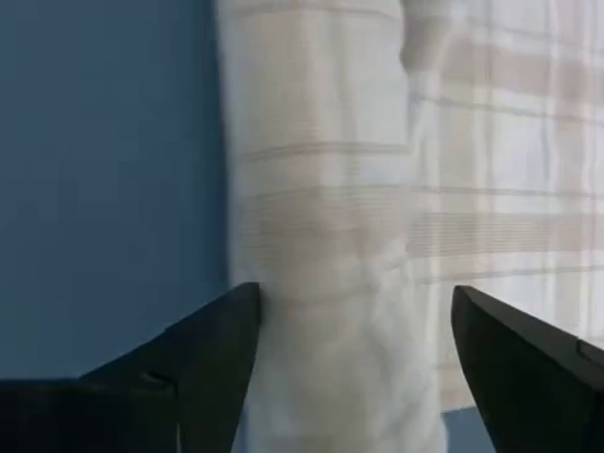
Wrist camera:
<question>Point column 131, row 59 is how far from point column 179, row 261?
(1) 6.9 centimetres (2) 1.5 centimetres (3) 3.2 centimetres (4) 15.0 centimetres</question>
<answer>(1)</answer>
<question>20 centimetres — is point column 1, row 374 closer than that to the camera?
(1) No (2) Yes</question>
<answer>(2)</answer>
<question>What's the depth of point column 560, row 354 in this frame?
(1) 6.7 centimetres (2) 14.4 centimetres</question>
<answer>(1)</answer>
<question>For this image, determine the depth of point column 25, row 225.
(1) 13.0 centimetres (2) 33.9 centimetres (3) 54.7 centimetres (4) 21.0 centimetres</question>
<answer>(1)</answer>
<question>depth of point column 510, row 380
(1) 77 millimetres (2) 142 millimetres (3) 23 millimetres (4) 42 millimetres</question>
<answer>(1)</answer>
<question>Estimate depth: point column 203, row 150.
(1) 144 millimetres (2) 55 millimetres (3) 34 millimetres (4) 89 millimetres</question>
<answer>(1)</answer>
